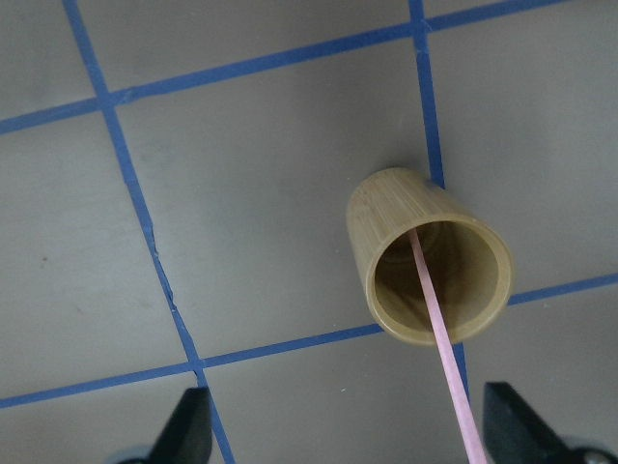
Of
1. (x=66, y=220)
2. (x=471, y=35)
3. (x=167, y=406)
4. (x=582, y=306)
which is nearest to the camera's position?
(x=471, y=35)

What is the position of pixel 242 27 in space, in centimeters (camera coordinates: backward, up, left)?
(-32.0, 14.6, 4.9)

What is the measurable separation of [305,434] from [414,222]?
29.1cm

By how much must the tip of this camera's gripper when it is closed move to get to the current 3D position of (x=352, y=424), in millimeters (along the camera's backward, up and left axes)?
(-275, -129, -29)

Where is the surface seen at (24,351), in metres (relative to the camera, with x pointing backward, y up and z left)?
(-0.404, -0.108, 0.259)

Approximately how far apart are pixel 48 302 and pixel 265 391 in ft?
0.679

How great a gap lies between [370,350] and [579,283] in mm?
191

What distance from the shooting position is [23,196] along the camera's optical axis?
0.358 metres

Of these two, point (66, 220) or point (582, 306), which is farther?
point (582, 306)

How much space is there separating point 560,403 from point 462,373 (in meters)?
0.106

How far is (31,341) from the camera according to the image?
401 millimetres

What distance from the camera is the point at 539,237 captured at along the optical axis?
0.375 meters

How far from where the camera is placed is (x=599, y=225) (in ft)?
1.222

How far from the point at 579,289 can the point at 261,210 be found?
0.285 metres

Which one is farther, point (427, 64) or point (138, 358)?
point (138, 358)

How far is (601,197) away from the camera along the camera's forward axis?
1.196 ft

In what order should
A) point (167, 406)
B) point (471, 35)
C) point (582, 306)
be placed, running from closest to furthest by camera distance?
point (471, 35) < point (582, 306) < point (167, 406)

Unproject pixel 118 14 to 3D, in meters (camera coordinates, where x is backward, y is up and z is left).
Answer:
(-0.316, 0.154, 0.136)

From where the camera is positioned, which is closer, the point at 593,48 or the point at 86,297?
the point at 593,48

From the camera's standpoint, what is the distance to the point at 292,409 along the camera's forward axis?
1.406 ft

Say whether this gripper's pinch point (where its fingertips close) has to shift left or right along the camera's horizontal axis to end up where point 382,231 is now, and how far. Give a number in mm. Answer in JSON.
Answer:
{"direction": "right", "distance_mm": 28}

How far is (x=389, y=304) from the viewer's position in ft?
0.888

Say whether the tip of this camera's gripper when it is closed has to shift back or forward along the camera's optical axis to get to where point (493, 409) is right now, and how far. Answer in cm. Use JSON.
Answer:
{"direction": "back", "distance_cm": 2.3}

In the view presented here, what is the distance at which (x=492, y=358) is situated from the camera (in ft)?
1.355

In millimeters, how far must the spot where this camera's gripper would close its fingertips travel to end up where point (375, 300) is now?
99

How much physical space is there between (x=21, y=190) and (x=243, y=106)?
0.626 ft

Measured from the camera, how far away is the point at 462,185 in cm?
36.0
